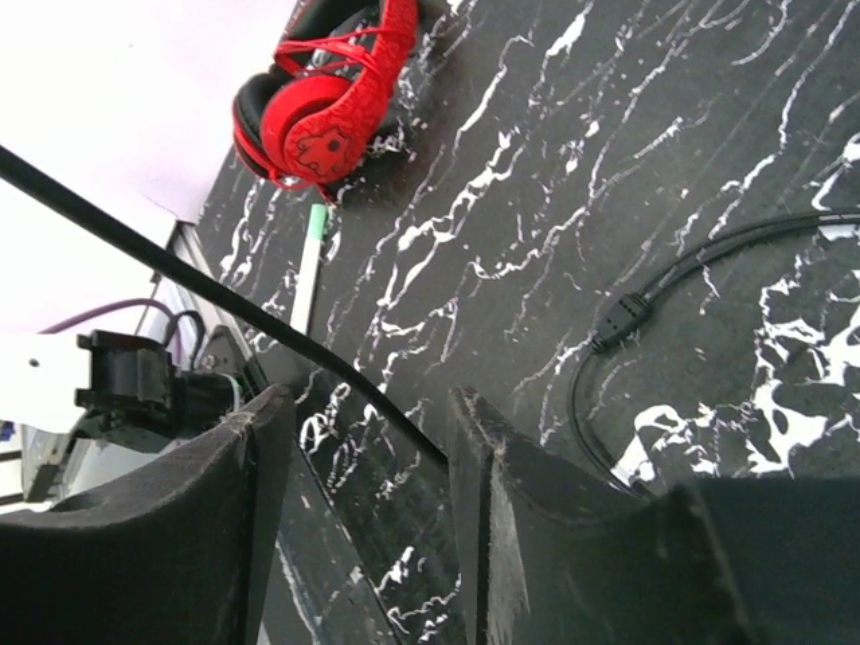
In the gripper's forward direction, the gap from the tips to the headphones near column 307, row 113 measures 30.8 cm.
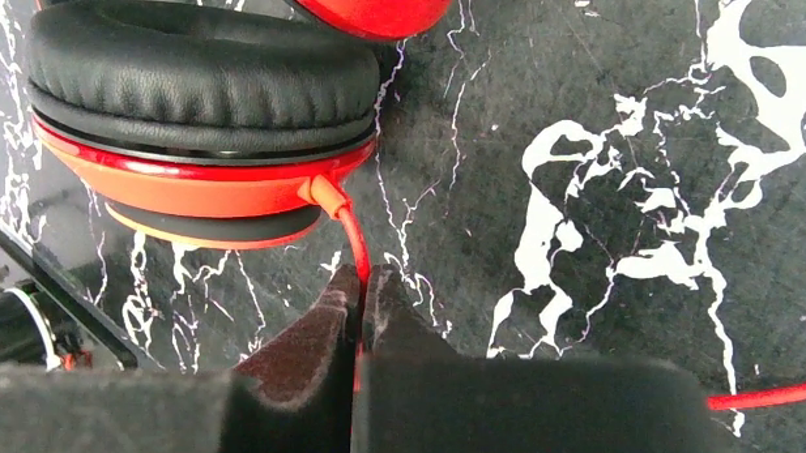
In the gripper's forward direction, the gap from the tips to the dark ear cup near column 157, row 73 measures 1.5 cm.
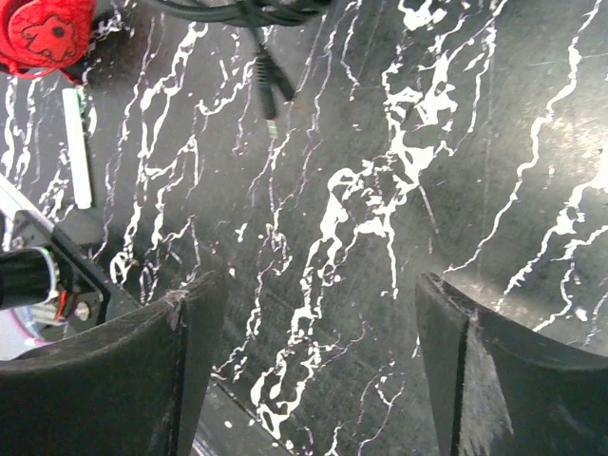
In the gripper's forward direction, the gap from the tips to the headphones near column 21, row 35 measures 27.3 cm.
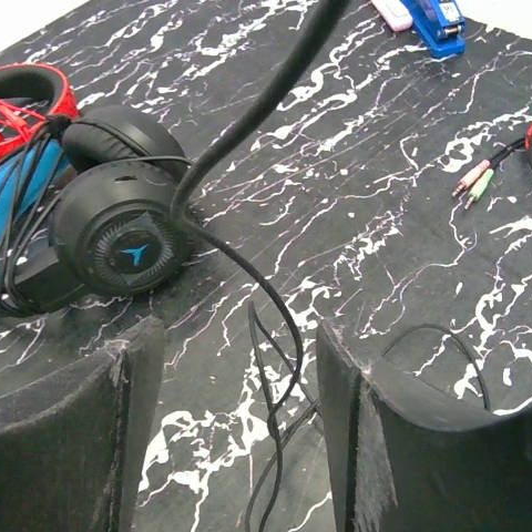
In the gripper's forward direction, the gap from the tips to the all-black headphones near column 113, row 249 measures 13.8 cm.
